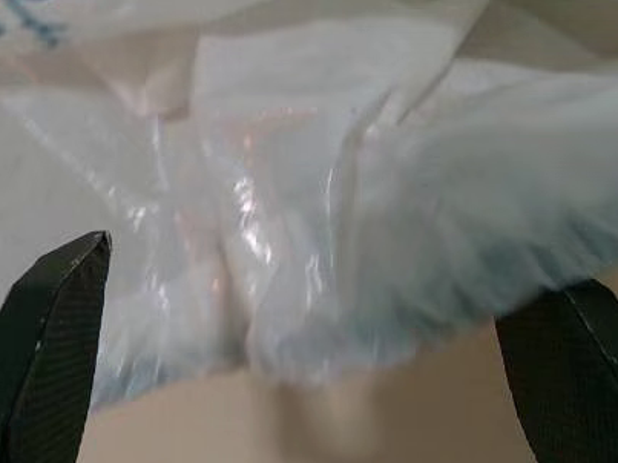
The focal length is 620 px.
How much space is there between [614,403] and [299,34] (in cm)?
8.1

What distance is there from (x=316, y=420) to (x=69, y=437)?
0.130 m

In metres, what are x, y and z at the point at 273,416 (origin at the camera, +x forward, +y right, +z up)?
(0.213, -0.012, -0.062)

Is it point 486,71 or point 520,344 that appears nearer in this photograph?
point 520,344

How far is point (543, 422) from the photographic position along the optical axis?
88mm

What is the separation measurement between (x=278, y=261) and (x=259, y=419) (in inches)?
4.77

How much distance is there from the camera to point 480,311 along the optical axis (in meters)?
0.085

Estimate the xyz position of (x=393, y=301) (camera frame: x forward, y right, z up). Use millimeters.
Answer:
(88, 11, -9)

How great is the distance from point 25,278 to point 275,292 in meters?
0.041

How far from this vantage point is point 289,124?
12.0cm

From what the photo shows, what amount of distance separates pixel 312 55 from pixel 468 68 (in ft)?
0.107

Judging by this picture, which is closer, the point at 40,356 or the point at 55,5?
the point at 40,356

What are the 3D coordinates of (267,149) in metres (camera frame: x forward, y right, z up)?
(0.121, -0.008, 0.016)

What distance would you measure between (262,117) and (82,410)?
0.206 ft

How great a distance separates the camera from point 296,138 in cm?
11.9

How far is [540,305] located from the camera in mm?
84

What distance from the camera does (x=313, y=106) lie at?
0.394 ft

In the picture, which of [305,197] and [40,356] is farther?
[305,197]

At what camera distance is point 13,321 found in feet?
0.254

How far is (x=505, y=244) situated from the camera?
3.22 inches

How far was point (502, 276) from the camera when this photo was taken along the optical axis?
0.082m
